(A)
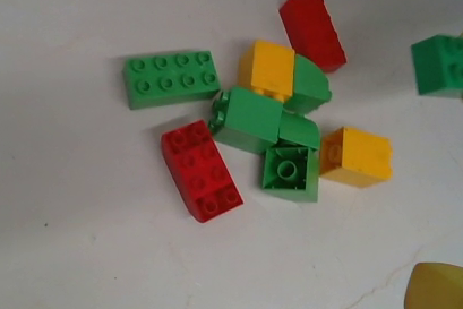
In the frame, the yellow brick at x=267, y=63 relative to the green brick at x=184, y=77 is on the right.
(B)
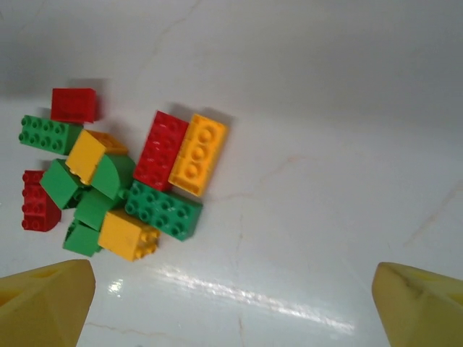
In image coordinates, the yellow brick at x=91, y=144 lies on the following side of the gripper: left.
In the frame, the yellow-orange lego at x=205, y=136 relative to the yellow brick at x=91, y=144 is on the right.
